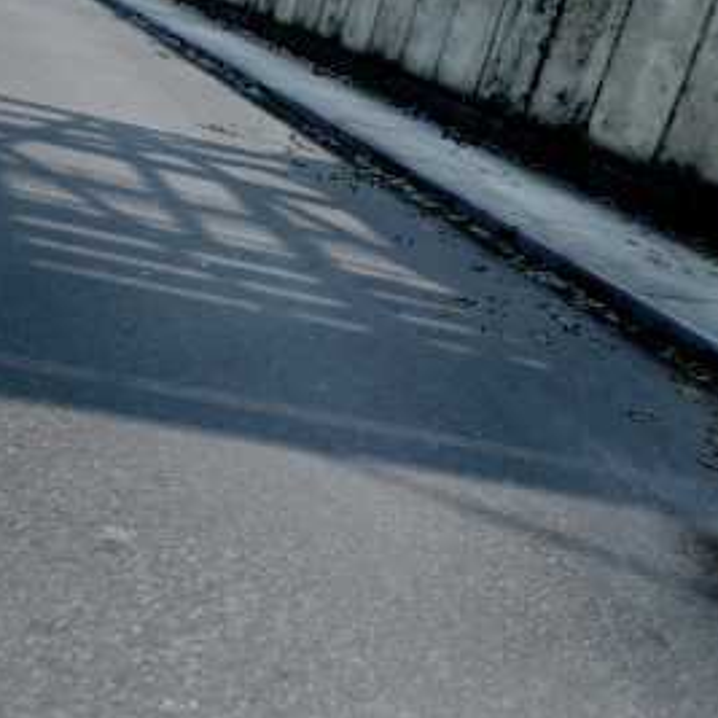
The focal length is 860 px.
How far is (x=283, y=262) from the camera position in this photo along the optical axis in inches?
219

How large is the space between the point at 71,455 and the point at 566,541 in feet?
6.15

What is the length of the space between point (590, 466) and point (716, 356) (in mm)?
2320

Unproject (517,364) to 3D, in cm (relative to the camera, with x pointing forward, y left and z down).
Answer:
(510, -89, -1)

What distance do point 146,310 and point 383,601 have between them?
6.75ft

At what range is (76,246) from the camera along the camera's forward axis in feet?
15.6

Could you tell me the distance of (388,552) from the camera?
3.06 m

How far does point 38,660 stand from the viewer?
220 cm

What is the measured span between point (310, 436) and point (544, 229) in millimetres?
4956

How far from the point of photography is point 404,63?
1459cm

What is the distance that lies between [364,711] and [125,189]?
4.53m

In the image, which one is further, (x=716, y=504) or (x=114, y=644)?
(x=716, y=504)

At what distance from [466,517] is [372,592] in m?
0.69

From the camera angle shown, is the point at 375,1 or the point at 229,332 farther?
the point at 375,1

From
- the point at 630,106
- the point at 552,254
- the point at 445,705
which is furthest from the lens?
the point at 630,106

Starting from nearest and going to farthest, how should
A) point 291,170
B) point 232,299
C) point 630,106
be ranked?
point 232,299
point 291,170
point 630,106

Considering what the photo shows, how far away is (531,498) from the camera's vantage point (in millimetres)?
3711

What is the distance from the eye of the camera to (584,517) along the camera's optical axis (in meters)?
3.71

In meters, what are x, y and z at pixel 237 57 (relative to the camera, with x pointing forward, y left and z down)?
(14.74, 2.19, -5.46)

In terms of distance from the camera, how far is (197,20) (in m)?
20.7

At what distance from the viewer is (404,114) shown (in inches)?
521

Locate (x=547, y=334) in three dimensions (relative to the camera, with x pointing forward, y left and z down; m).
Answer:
(5.77, -1.21, -0.20)

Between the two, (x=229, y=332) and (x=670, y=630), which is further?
(x=229, y=332)
